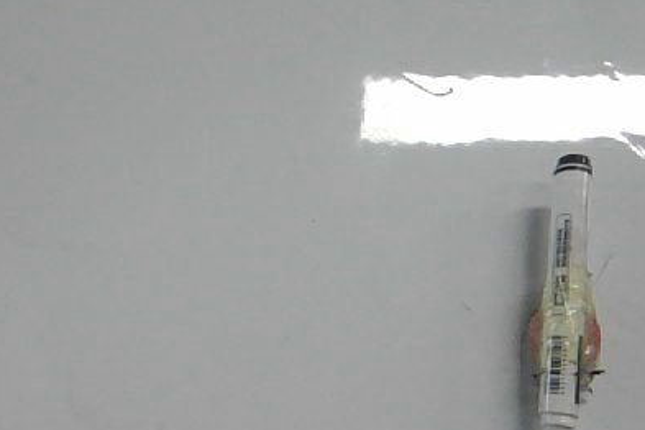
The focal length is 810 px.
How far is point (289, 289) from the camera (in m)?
0.354
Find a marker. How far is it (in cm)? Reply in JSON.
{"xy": [567, 330], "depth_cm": 32.2}
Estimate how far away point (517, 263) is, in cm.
35.6
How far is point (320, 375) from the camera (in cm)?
34.1
